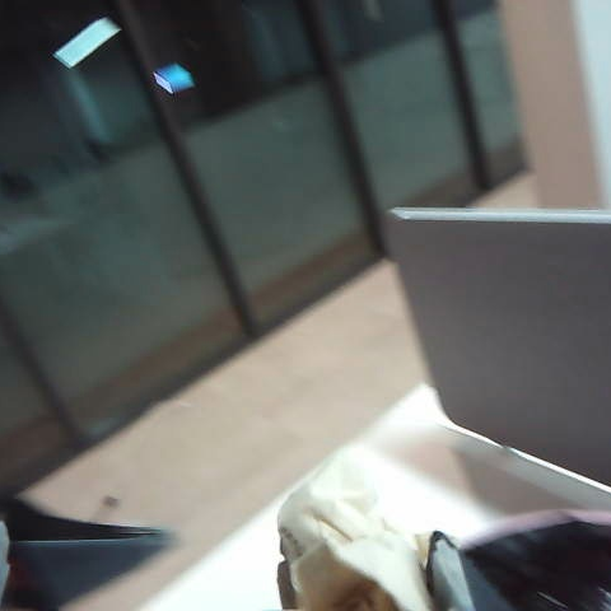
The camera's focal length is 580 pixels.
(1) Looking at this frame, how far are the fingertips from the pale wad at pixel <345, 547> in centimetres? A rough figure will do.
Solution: approx 2 cm
